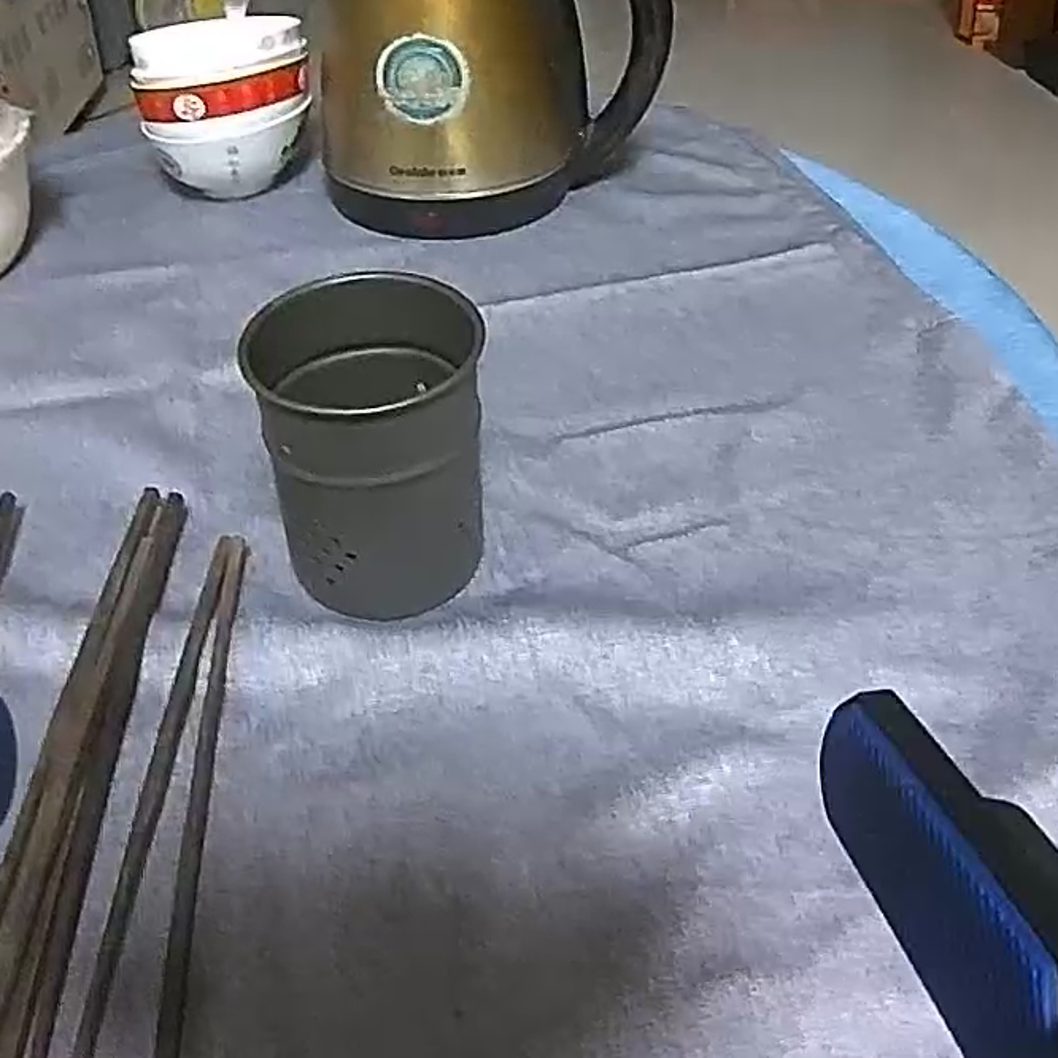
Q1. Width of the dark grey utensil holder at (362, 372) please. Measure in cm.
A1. I'd put it at 7.1cm.

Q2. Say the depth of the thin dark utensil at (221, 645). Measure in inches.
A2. That's 13.8in.

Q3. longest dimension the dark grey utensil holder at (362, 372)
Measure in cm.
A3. It's 12.6cm long.

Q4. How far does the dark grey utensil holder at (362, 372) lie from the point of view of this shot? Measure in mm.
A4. Roughly 363mm.

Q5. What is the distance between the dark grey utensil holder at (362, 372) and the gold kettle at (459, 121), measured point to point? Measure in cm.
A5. It comes to 23.6cm.

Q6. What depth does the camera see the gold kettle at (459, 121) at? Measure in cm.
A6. 54.0cm or so.

